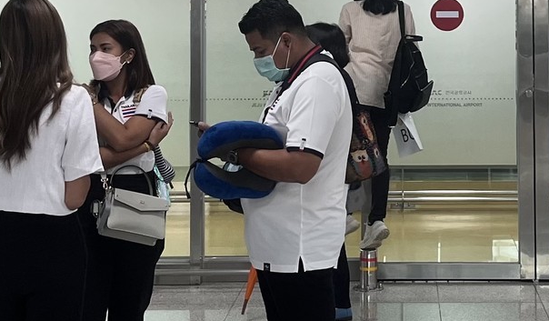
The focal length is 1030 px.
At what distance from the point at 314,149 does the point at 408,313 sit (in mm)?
3244

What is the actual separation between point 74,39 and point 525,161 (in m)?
3.34

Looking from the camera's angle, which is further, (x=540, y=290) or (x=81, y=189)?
(x=540, y=290)

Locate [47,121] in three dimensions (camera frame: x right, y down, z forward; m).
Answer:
(-0.67, -0.12, 3.11)

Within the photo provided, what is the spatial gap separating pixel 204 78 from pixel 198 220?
1.01 meters

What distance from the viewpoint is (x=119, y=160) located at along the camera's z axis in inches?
151

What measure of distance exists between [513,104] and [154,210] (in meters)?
4.04

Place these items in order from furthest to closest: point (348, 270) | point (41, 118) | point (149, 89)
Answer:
point (348, 270) → point (149, 89) → point (41, 118)

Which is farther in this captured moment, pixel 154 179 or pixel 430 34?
pixel 430 34

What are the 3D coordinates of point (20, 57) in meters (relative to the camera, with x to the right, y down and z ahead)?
(-0.76, -0.31, 3.13)

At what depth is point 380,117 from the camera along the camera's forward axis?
6.42m

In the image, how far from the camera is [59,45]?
3.18 m

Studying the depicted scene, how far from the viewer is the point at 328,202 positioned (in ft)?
11.3

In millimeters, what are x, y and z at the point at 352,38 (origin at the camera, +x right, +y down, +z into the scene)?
(496, -778, 6556)

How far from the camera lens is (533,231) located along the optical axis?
7220 millimetres

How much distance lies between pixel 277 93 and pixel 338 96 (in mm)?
302

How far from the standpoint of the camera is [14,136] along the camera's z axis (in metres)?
3.08

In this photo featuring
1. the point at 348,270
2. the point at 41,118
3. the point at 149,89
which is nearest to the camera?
the point at 41,118

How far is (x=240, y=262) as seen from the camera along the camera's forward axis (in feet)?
24.0

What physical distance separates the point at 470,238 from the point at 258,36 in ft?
13.9

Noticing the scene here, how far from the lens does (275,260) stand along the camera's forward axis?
3401 mm

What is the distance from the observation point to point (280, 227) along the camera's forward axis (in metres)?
3.39

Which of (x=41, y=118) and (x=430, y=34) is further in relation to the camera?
(x=430, y=34)
